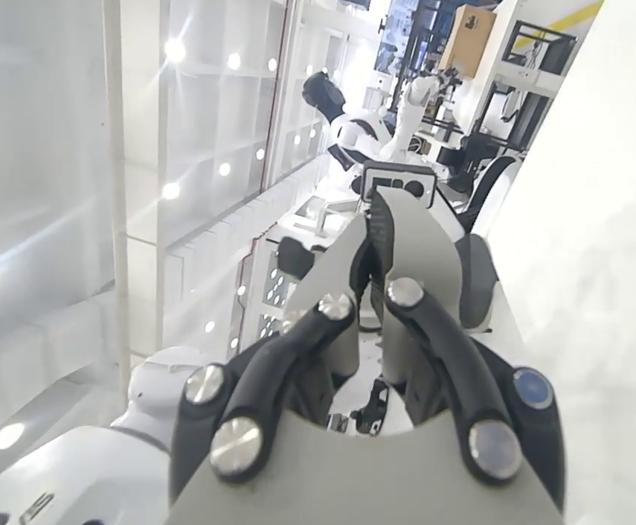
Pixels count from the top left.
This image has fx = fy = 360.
- From this vantage point, how far off is the surface at (71, 256) in feet? Round it. Answer in a sentence.
- The distance between the camera and the surface at (71, 256) comes out to 15 feet.
- Estimate the distance that separates the surface at (69, 20) and the surface at (242, 185). In feet, please. Round it. Answer in a sentence.
- The vector from the surface at (69, 20) to the surface at (242, 185) has a length of 10 feet.
- Along the viewing direction, how far away is the surface at (231, 308) in feet? Round it. Answer in a sentence.
- The camera is separated from the surface at (231, 308) by 22 feet.
- Farther one, the surface at (365, 176) or the surface at (271, 227)? Answer in a sentence.
- Of the surface at (365, 176) and the surface at (271, 227), the one farther from the camera is the surface at (271, 227).
- How far away from the viewer does the surface at (242, 185) sit in feet? Round it. Answer in a sentence.
- The camera is separated from the surface at (242, 185) by 20 feet.
- Can you tell how far the surface at (71, 158) is from the camera in feet? Round it. Answer in a sentence.
- The surface at (71, 158) lies at roughly 13 feet from the camera.
- Give the depth of the surface at (69, 20) relative to the camera. In feet, please. Round it. Answer in a sentence.
- The camera sees the surface at (69, 20) at a depth of 11 feet.
